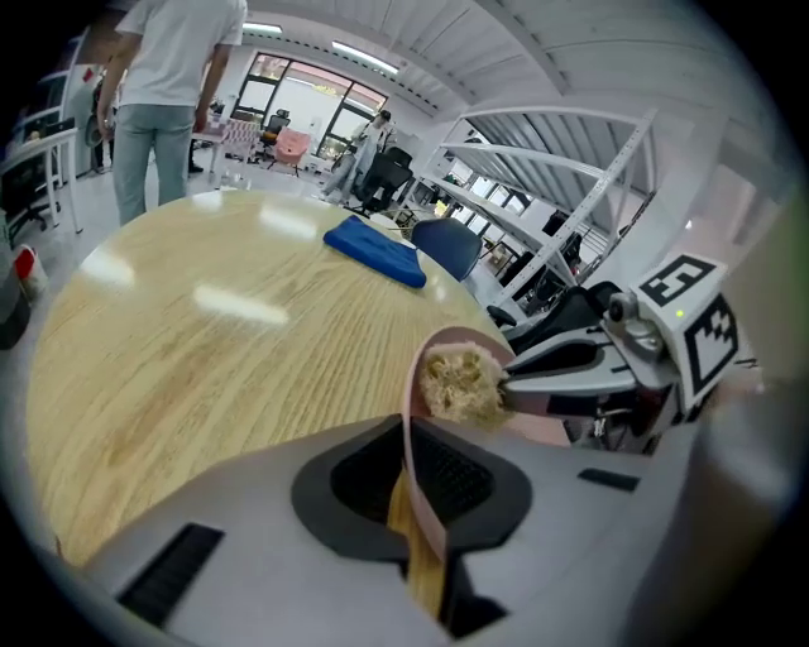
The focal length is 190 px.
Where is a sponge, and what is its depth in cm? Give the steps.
Location: (459, 375)
Edges: (420, 390), (497, 385)
Apparent size = √((497 − 420)² + (390 − 385)²) = 77 px
Physical size ≈ 5.8 cm
Distance = focal length × physical size ÷ apparent size = 190 × 5.8 ÷ 77 = 14.3 cm
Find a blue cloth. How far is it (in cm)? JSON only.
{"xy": [352, 236], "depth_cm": 26.6}
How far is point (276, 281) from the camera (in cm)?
15.2
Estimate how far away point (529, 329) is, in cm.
102.3
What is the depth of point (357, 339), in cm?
16.1
